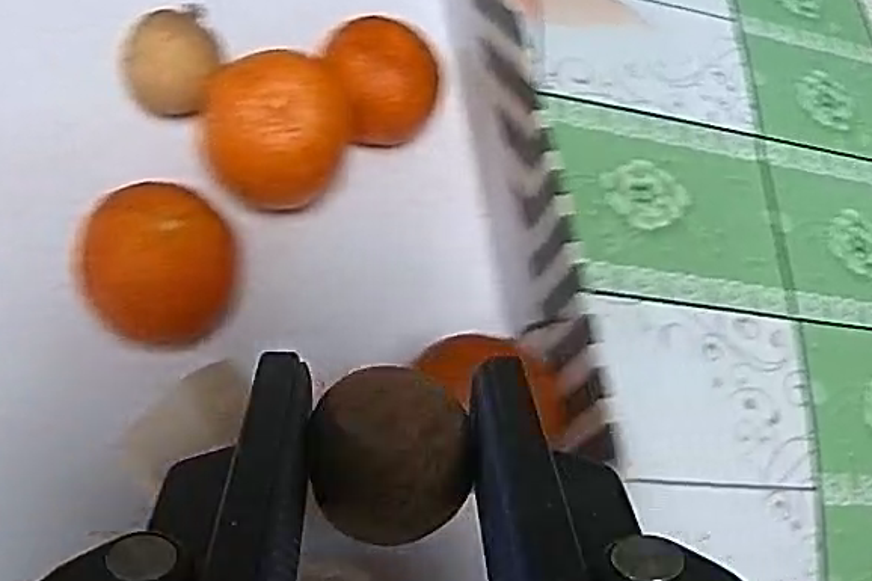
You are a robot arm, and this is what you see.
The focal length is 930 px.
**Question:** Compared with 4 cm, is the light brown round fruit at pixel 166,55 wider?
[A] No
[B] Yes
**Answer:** A

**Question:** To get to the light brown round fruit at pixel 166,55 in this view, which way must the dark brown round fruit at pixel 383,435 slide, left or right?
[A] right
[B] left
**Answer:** B

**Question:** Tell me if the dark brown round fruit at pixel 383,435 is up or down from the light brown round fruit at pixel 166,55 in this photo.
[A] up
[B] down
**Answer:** B

